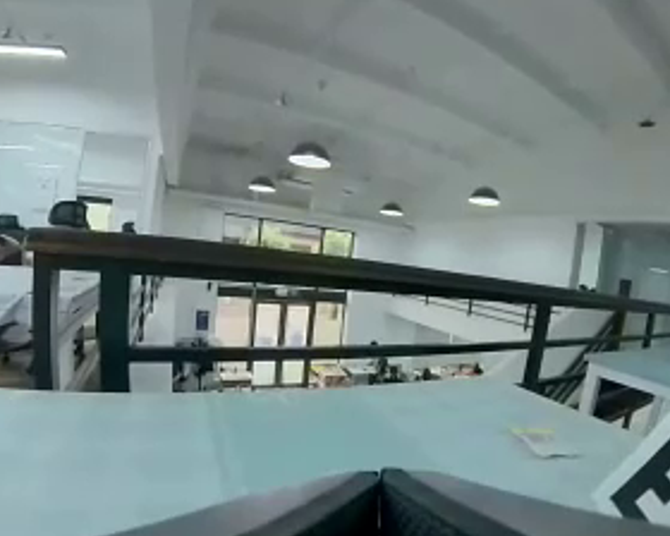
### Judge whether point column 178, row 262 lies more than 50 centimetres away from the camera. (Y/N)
Y

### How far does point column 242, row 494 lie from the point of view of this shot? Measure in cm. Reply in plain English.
Point column 242, row 494 sits 34.2 centimetres from the camera.

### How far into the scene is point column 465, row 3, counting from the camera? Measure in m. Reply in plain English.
From the viewpoint of this photo, point column 465, row 3 is 2.878 metres away.

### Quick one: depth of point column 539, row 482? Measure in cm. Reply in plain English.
Along the camera's viewing axis, point column 539, row 482 is 38.1 centimetres out.

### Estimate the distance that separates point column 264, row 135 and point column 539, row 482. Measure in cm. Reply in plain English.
Straight-line distance, point column 264, row 135 to point column 539, row 482: 642.5 centimetres.

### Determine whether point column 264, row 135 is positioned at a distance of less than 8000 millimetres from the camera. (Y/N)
Y

